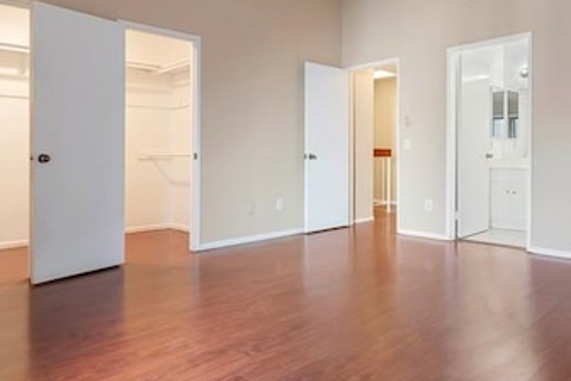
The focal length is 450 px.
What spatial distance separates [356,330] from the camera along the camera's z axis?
2349 mm

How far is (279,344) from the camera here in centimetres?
222

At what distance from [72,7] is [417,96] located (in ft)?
11.3

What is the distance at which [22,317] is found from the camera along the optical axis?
2707 millimetres

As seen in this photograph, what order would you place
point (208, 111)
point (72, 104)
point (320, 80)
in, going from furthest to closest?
1. point (320, 80)
2. point (208, 111)
3. point (72, 104)

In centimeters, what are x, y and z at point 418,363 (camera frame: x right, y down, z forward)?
(59, 74, 197)

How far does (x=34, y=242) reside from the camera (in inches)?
130

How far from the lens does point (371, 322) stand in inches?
96.7

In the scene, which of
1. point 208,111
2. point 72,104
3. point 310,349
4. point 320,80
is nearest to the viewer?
point 310,349

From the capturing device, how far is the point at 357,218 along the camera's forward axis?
240 inches

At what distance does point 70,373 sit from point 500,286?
2.62 metres

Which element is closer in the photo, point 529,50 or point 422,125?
point 529,50

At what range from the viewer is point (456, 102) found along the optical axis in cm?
465

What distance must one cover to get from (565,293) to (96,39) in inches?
152

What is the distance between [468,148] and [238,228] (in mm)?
2658

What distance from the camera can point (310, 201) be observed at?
5.41m

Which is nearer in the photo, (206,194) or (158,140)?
(206,194)

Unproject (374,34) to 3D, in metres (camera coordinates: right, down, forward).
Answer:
(1.10, -1.89, 5.31)

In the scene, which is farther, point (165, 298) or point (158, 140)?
point (158, 140)

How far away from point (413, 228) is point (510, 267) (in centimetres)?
152

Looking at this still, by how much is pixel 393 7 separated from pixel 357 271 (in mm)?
3231

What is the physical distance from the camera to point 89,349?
2223 millimetres

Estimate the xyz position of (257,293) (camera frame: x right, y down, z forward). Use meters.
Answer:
(-0.17, 0.67, 3.06)
